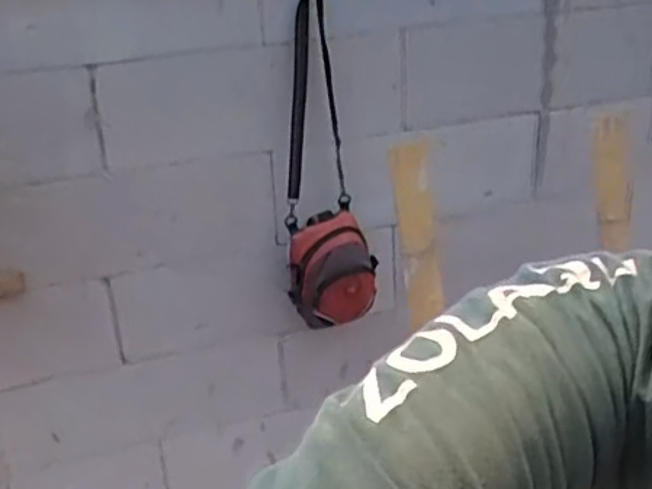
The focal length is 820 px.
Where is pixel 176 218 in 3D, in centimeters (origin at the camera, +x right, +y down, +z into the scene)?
(-29.8, -5.1, 163.4)

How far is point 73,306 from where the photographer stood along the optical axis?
1654 mm

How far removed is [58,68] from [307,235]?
22.06 inches

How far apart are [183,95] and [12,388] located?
697 millimetres

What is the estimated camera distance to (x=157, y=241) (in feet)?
5.405

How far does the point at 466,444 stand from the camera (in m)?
0.271

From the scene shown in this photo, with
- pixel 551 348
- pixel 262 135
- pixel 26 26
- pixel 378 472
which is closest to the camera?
pixel 378 472

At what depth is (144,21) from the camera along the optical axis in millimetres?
1528

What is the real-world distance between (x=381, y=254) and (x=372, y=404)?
157.9 cm

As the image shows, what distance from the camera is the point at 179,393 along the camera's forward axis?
5.934ft

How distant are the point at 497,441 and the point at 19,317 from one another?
150.9 centimetres

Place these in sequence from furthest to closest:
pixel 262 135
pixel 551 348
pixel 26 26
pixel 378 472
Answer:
1. pixel 262 135
2. pixel 26 26
3. pixel 551 348
4. pixel 378 472

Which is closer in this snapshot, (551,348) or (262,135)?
(551,348)

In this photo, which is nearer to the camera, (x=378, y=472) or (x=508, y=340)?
(x=378, y=472)

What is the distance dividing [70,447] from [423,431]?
1.632 metres

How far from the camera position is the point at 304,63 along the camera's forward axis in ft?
5.408

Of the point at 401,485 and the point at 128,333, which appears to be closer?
the point at 401,485

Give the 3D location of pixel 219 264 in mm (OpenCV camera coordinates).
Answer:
(-220, 43, 1703)

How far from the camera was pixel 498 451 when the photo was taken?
269mm

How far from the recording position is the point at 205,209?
5.377 ft

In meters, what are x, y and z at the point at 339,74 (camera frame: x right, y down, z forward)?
(0.026, -0.339, 1.666)

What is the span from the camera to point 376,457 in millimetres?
264

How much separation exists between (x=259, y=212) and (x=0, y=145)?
0.498 m
